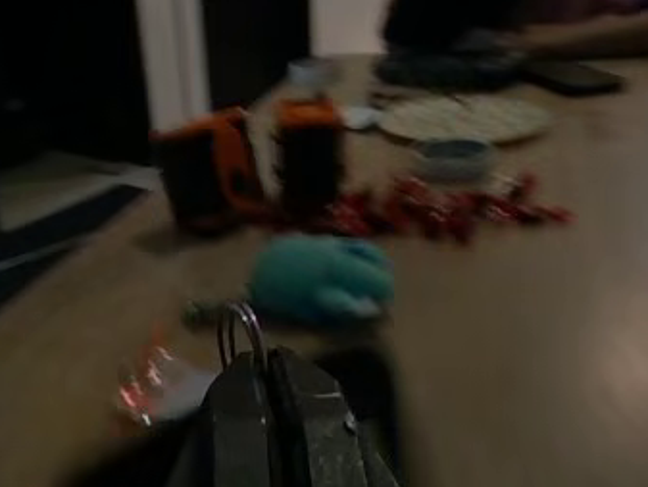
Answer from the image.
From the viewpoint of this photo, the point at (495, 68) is 109.0 centimetres away.
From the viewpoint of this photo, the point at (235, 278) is 59.5 centimetres away.
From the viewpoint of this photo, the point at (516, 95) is 108.2 centimetres away.
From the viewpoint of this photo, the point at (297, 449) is 8.4 centimetres away.
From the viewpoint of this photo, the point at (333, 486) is 7.8 centimetres away.
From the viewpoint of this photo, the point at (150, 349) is 49.7 centimetres away.
